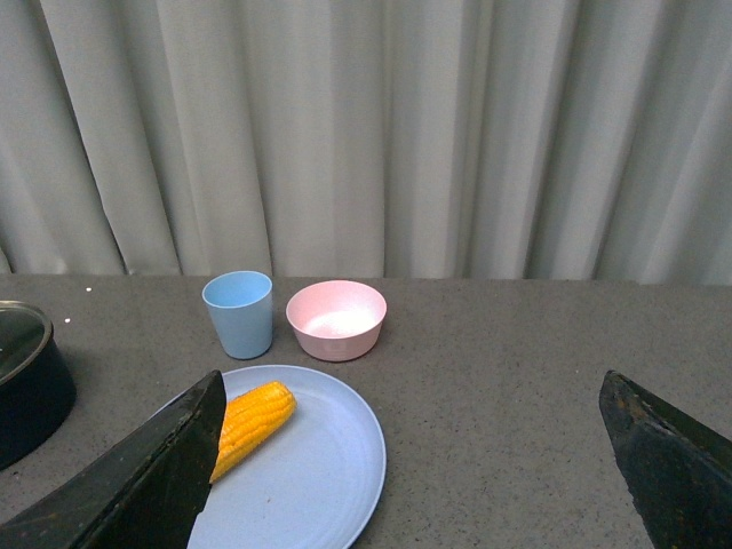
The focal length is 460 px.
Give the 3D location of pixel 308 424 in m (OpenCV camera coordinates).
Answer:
(-0.056, 0.140, 0.439)

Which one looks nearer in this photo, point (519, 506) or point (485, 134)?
point (519, 506)

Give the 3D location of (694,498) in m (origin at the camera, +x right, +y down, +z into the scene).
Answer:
(0.054, 0.036, 0.074)

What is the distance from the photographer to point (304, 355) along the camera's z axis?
54.4 cm

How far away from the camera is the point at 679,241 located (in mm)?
644

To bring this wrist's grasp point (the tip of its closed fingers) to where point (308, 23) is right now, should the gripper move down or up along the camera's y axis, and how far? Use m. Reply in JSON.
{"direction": "up", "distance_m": 0.315}

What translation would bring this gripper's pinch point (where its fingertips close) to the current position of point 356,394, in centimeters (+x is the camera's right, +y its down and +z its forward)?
(-1.8, 8.8, 34.0)

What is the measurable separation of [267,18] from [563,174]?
0.439 meters

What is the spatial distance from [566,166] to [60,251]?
2.480 feet

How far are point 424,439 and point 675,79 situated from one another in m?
0.539

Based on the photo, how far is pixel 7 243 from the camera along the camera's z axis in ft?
2.306

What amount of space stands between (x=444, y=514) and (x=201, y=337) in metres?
0.358

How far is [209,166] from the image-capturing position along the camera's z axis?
0.597m

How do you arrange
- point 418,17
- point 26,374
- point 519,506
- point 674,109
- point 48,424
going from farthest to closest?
1. point 674,109
2. point 418,17
3. point 48,424
4. point 26,374
5. point 519,506

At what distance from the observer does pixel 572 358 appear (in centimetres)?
53.2

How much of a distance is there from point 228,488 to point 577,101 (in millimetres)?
606

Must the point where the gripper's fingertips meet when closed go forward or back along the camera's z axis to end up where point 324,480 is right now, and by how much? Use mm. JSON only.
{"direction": "forward", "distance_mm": 288}

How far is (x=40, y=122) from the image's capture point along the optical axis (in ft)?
1.884

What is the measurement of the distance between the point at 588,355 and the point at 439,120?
0.341 metres

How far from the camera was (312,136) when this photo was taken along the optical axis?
58.7 centimetres

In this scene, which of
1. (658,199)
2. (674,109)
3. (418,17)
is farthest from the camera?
(658,199)

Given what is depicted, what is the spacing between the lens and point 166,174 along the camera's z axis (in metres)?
0.635

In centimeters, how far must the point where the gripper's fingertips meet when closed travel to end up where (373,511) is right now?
31.8

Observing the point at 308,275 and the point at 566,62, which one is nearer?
the point at 566,62

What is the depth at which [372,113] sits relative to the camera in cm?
58.3

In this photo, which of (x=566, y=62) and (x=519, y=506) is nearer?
(x=519, y=506)

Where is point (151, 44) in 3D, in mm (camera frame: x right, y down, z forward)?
(-261, -286, 547)
